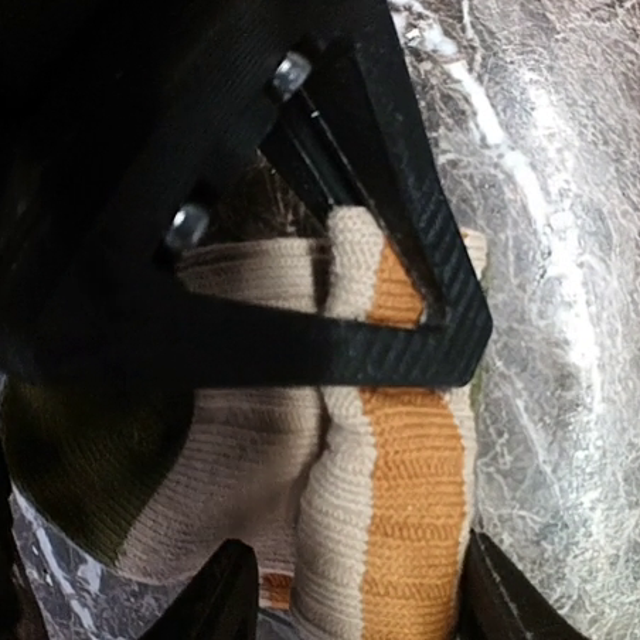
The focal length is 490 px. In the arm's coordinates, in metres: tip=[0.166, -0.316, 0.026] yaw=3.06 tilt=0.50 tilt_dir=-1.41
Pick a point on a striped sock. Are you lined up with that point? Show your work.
Striped sock: at (385, 527)
Where the gripper would land: (355, 555)
Error right in the picture: about 0.007 m
Error up in the picture: about 0.014 m
Picture right, in the arm's axes = (cos(yaw), sin(yaw)) = (cos(3.06), sin(3.06)) = (-0.997, 0.082)
Picture up, in the arm's axes = (-sin(yaw), cos(yaw)) = (-0.082, -0.997)
Move = error right * picture right + error up * picture up = 0.007 * (-0.997, 0.082) + 0.014 * (-0.082, -0.997) = (-0.008, -0.013) m
Goal = tip + move = (0.166, -0.316) + (-0.008, -0.013) = (0.158, -0.329) m
Distance to move = sqrt((-0.008)^2 + (-0.013)^2) = 0.015 m
Lined up (within 0.02 m)? 0.015 < 0.02, so yes
